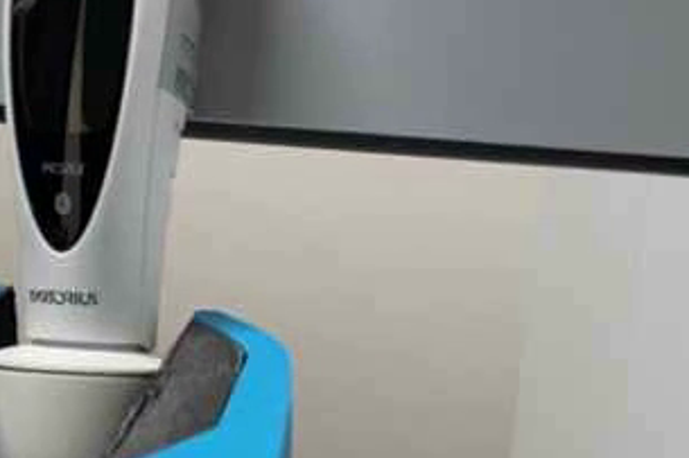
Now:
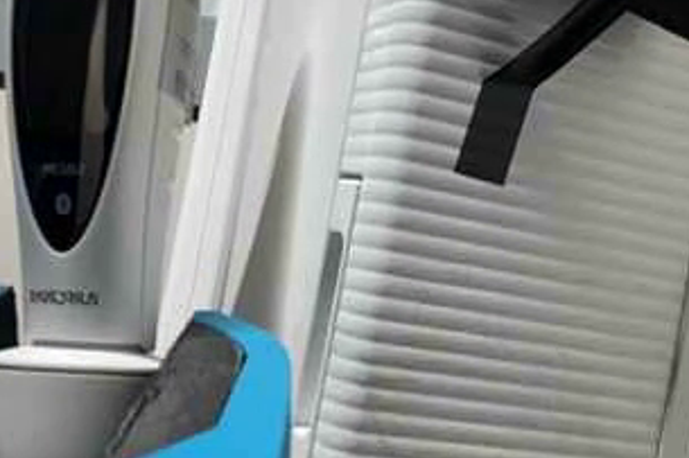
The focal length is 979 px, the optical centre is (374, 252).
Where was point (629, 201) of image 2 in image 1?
out of view
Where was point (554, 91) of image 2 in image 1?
out of view
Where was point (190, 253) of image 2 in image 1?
out of view
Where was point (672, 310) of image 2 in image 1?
out of view
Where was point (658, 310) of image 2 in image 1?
out of view
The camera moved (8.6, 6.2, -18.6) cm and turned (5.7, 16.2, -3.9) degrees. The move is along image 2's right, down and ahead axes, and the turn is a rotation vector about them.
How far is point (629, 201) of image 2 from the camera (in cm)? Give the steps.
In image 1: out of view, so can't triangulate
Estimated depth ≈ 34.7 cm
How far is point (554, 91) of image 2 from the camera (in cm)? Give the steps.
In image 1: out of view, so can't triangulate
Estimated depth ≈ 33.5 cm
